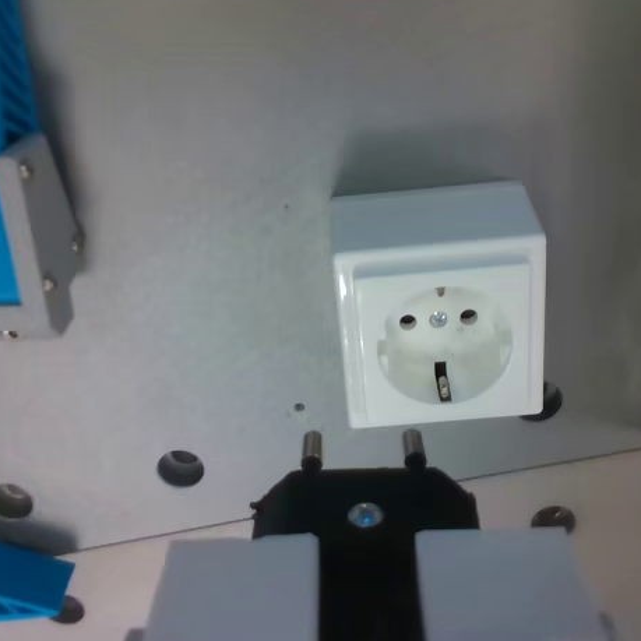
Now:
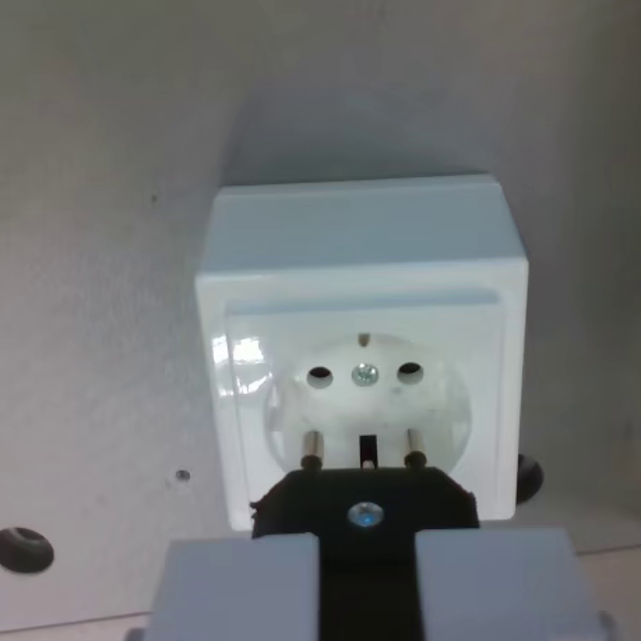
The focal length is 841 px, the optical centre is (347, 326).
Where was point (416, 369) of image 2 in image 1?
[473, 314]
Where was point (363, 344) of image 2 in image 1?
[440, 294]
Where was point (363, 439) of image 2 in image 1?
[437, 364]
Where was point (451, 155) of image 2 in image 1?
[489, 168]
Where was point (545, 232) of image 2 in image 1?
[556, 218]
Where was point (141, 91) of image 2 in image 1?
[279, 136]
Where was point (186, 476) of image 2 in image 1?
[302, 408]
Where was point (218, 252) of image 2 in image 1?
[343, 240]
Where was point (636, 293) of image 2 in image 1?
[622, 259]
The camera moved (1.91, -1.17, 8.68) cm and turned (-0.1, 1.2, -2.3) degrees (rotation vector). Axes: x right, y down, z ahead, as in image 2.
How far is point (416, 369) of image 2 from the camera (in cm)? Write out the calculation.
In image 1: (473, 314)
Lens distortion: small
Corrected for the turn = (473, 314) rotated by (0.1, -1.2, 2.3) degrees = (455, 317)
Disparity in y = 317 − 369 = -52 px
Pixels from centre = 317 − 326 = -9 px
Depth = (focal length × move down − pixels from centre × move ahead) / disparity = (841 × (-1.17) − (-9) × 8.68) / (-52) = (-983.97 − (-78.12)) / (-52) = -905.85 / (-52) = 17.4 cm
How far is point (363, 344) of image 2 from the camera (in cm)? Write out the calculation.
In image 1: (440, 294)
Lens distortion: small
Corrected for the turn = (440, 294) rotated by (0.1, -1.2, 2.3) degrees = (423, 296)
Disparity in x = 423 − 363 = 60 px
Pixels from centre = 423 − 347 = 76 px
Depth = (focal length × move right − pixels from centre × move ahead) / disparity = (841 × 1.91 − 76 × 8.68) / 60 = (1606.31 − 659.68) / 60 = 946.63 / 60 = 15.8 cm
